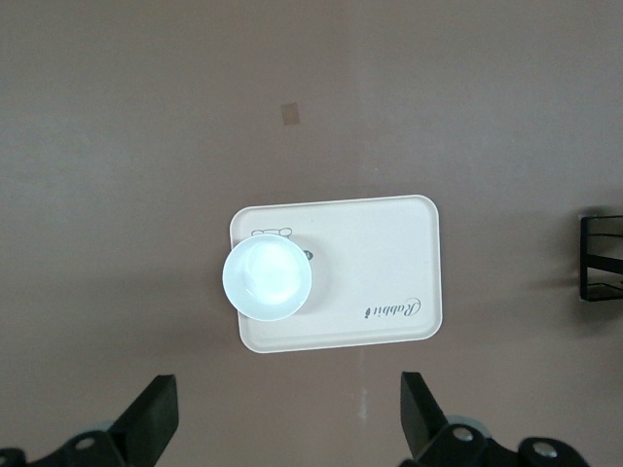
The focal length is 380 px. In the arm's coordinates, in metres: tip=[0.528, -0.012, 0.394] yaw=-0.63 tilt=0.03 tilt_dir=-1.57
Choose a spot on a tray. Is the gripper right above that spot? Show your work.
Tray: at (373, 248)
Going straight down, the gripper lands at: (301, 254)
Gap right in the picture ≈ 0.106 m
Gap up in the picture ≈ -0.002 m
Picture right, in the arm's axes = (cos(yaw), sin(yaw)) = (cos(-0.63), sin(-0.63)) = (0.808, -0.589)
Picture up, in the arm's axes = (-sin(yaw), cos(yaw)) = (0.589, 0.808)
Move = gap right · picture right + gap up · picture up = 0.106 · (0.808, -0.589) + (-0.002) · (0.589, 0.808) = (0.084, -0.064) m
Goal = tip + move = (0.528, -0.012) + (0.084, -0.064) = (0.612, -0.076) m
Distance to move = √(0.084² + (-0.064)²) = 0.106 m
Lined up (within 0.02 m)? 0.106 ≥ 0.02, so no
